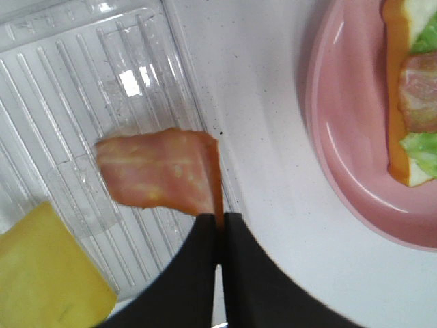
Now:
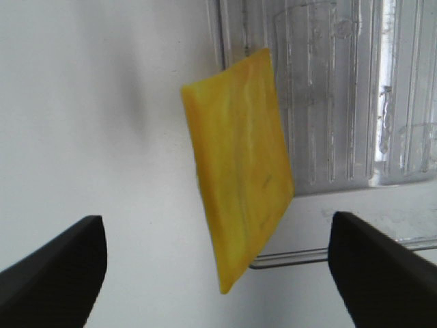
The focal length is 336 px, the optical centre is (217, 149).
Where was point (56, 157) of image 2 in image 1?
out of view
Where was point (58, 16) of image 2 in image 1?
out of view
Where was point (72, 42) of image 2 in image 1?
out of view
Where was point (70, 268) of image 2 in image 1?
on the gripper
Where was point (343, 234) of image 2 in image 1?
on the gripper
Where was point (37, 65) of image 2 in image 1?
out of view
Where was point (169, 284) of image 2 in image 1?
out of view
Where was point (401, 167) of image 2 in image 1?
hidden
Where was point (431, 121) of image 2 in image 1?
hidden
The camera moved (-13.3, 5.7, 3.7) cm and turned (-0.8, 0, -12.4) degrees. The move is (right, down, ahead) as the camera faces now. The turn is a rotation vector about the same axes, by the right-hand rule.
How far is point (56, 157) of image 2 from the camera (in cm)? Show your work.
Same point in image 1: out of view, so can't triangulate
Depth ≈ 18.9 cm
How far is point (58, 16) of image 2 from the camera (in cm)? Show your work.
Same point in image 1: out of view, so can't triangulate
Depth ≈ 16.6 cm
